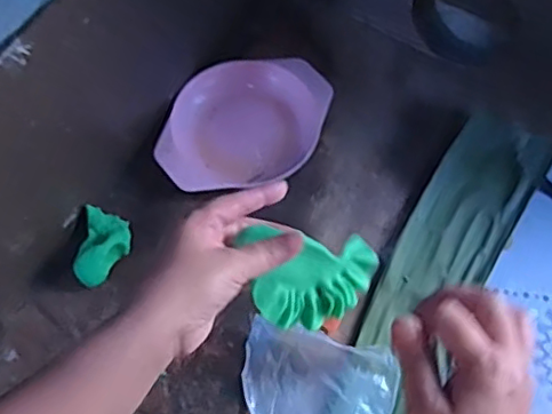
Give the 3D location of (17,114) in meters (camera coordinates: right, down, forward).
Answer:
(-0.185, -0.065, 0.483)

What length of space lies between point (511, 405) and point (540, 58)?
477mm

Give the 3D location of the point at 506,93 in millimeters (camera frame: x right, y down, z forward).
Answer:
(245, -120, 704)

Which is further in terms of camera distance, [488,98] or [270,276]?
[488,98]

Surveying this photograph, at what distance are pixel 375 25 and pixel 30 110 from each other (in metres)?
0.41

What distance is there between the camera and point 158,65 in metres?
0.63

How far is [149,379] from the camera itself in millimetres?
381

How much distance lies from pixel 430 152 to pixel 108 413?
0.44 meters

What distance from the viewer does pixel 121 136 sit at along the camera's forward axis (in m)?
0.64

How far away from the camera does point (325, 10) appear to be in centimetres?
75.8

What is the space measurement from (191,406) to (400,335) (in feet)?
0.89

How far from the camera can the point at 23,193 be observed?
538 mm

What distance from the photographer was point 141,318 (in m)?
0.37

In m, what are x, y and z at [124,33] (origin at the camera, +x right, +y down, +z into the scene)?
(-0.125, -0.142, 0.556)

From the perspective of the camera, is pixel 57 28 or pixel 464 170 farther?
pixel 464 170

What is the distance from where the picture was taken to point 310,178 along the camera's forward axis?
678 millimetres

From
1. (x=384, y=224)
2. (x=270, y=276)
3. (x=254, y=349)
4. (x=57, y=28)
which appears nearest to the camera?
(x=270, y=276)

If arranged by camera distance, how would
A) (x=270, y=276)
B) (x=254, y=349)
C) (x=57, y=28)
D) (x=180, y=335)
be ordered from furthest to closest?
1. (x=254, y=349)
2. (x=57, y=28)
3. (x=270, y=276)
4. (x=180, y=335)

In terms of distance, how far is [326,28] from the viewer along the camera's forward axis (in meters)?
0.76

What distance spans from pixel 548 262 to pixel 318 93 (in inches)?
11.17

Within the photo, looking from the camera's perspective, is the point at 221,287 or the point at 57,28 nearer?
the point at 221,287

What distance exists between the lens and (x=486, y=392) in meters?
0.33

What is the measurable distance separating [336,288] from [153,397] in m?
0.21
